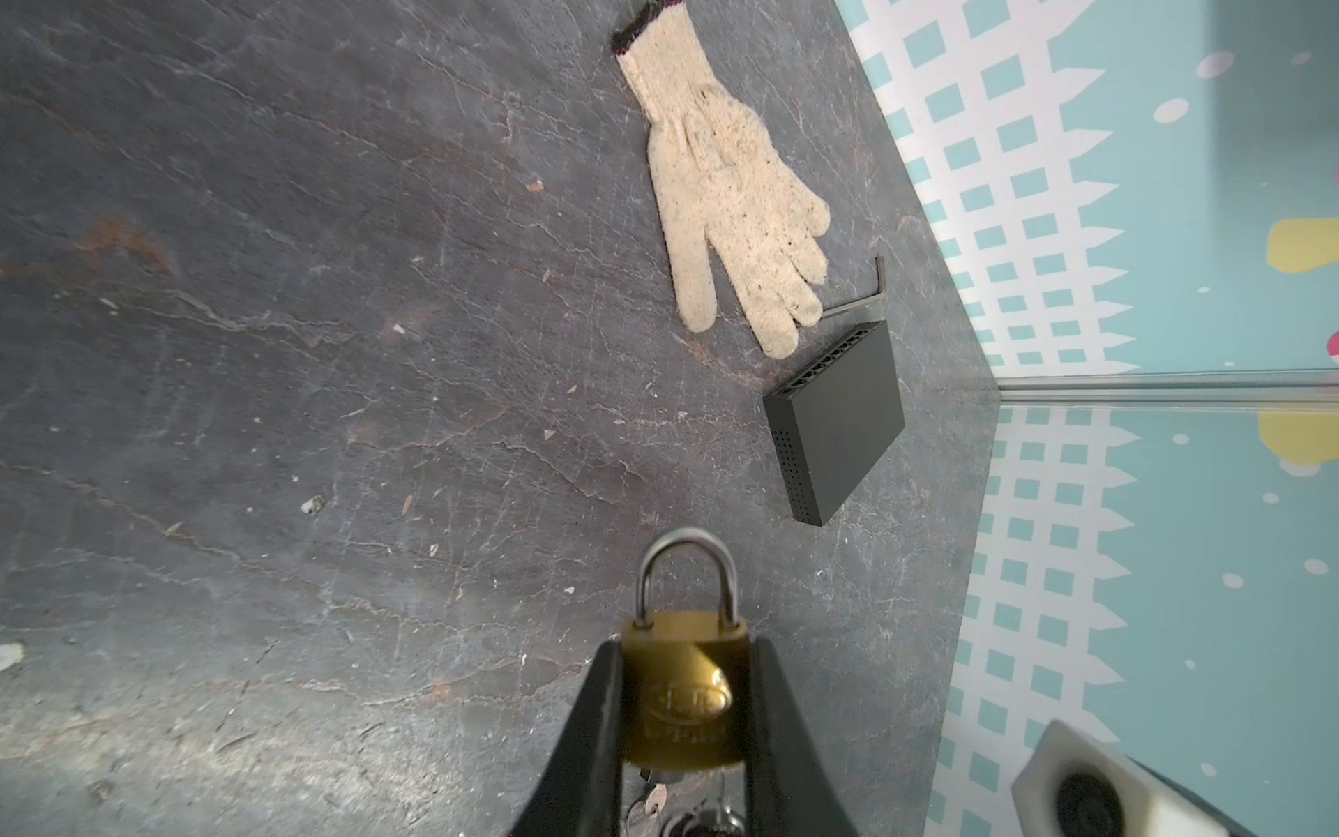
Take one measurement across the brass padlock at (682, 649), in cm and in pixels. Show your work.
Real span: about 2.3 cm
Edge pixels: (622, 649), (748, 649)
Span in the image = 748 - 622 = 126 px
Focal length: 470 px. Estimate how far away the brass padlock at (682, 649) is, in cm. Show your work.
Distance from the camera = focal length * real span / span in the image = 470 * 2.3 / 126 = 8.6 cm
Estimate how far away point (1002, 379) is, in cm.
76.0
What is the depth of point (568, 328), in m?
0.238
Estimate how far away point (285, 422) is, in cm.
16.5
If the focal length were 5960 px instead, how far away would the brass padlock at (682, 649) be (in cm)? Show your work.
Distance from the camera = focal length * real span / span in the image = 5960 * 2.3 / 126 = 108.8 cm
